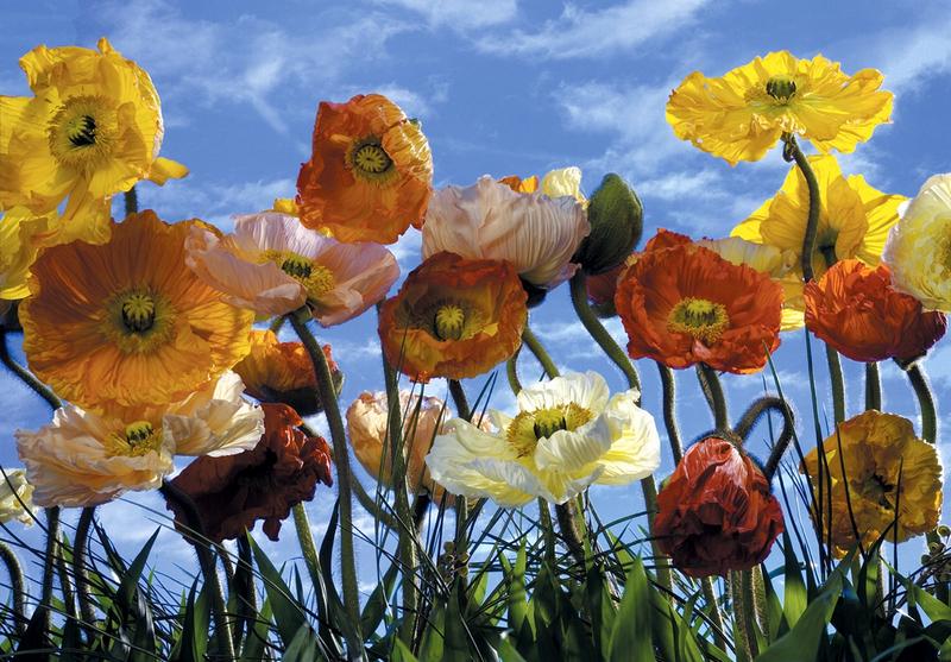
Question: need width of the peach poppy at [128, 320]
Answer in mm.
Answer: 77 millimeters, roughly.

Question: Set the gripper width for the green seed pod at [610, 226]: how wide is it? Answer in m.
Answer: Maybe 0.019 meters.

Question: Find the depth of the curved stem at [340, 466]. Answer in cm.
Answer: The curved stem at [340, 466] sits about 58.6 centimeters away.

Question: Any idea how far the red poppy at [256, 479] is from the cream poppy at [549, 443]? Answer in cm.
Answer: About 12.7 centimeters apart.

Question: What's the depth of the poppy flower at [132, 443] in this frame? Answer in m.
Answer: 0.615 meters or so.

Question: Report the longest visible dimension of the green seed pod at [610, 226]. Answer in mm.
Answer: Best guess, 35 millimeters.

